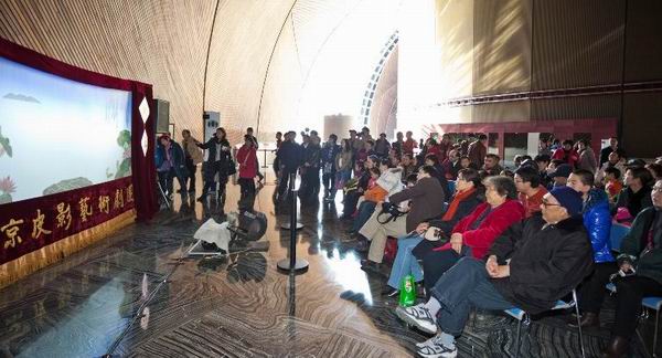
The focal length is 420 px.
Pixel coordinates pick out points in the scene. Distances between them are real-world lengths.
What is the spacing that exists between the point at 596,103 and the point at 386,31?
28230 millimetres

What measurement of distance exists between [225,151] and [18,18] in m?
5.25

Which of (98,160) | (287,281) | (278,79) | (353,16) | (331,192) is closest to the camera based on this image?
(287,281)

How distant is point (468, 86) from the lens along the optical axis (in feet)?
49.6

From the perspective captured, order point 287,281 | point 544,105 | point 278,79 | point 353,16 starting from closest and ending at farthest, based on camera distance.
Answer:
point 287,281, point 544,105, point 278,79, point 353,16

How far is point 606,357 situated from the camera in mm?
2873

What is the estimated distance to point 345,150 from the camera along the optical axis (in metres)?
9.81

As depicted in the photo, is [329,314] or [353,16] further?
[353,16]

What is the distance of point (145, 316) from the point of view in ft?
11.7

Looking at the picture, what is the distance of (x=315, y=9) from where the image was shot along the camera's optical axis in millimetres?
22625

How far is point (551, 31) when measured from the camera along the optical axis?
11.9 meters

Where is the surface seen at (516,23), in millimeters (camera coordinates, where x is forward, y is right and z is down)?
(12852, 5668, -4726)

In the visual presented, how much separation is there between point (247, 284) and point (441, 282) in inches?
85.4

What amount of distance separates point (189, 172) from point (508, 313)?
348 inches

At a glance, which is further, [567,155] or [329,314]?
[567,155]

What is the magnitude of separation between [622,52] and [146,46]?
36.6 ft

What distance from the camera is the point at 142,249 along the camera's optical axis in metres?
5.64

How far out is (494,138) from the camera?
13.8 m

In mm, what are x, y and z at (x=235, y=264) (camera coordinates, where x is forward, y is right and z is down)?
(5016, -1136, 1017)

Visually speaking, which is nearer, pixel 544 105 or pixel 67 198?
pixel 67 198

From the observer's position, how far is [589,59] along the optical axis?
11.1m

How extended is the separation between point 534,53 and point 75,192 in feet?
39.8

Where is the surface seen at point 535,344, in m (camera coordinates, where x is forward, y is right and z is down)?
(3.16, 1.54, 1.24)
